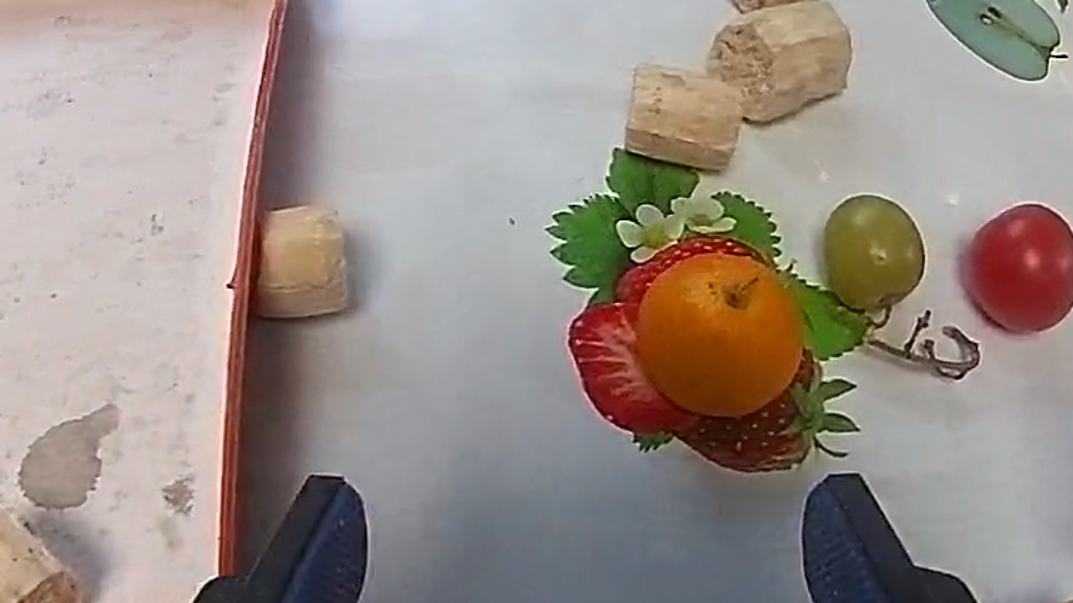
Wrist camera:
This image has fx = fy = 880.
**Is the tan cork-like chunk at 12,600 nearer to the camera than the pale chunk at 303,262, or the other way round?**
tan cork-like chunk

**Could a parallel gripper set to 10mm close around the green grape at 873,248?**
nope

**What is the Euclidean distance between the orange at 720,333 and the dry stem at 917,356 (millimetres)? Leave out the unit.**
66

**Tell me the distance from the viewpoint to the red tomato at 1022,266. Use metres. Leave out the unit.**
0.200

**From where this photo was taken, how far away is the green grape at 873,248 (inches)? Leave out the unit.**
7.9

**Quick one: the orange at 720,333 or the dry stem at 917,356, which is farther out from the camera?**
dry stem

